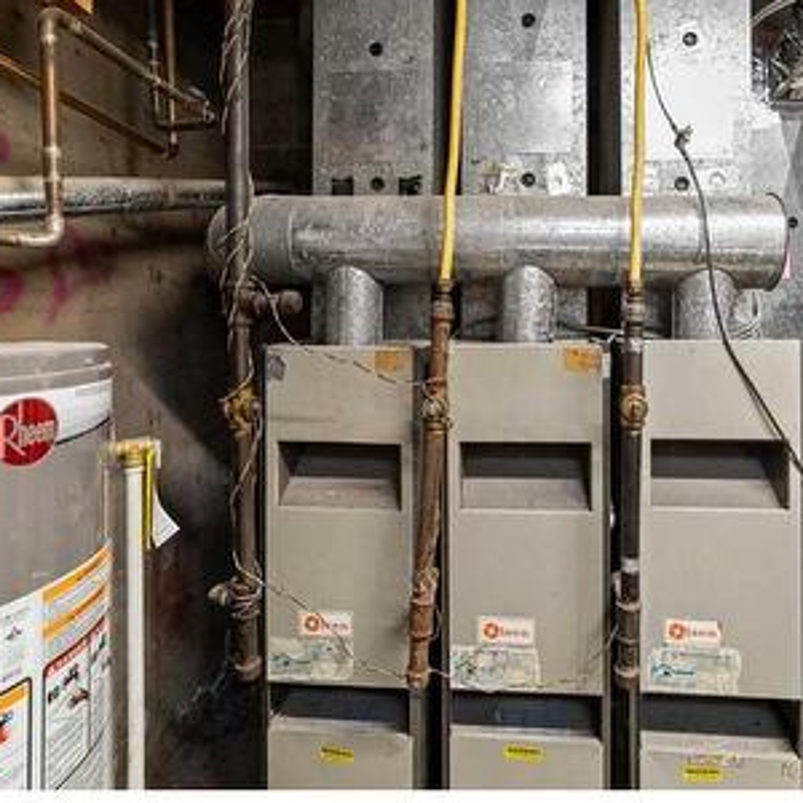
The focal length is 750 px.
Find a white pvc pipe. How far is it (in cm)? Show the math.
Location: (135, 622)
Endpoints: (132, 467), (137, 788)
Apparent size = √((137 - 132)² + (788 - 467)²) = 321 px
Physical size ≈ 50.8 cm
Distance = focal length · physical size / apparent size = 750 · 50.8 / 321 = 118.7 cm
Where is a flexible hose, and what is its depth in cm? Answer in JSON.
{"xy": [638, 97], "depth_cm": 147.6}
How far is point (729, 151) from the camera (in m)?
1.871
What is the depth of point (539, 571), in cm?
153.8
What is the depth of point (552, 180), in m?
1.936
